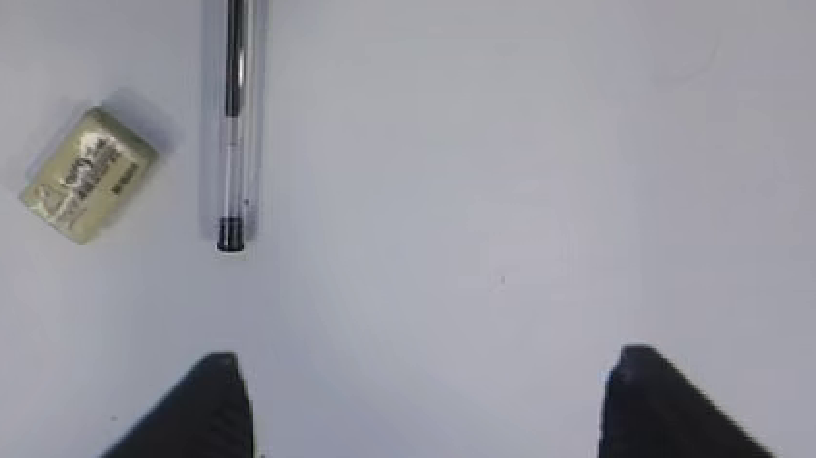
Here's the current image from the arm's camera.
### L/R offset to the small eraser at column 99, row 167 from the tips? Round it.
left by 9 cm

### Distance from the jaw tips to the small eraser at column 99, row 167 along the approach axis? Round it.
14 cm

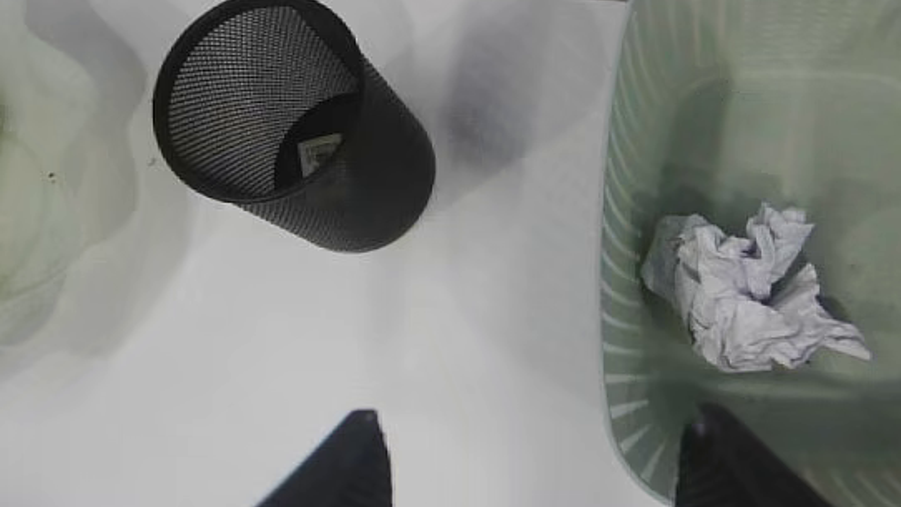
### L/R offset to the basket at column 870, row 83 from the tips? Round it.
right by 16 cm

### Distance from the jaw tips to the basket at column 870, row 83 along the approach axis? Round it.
26 cm

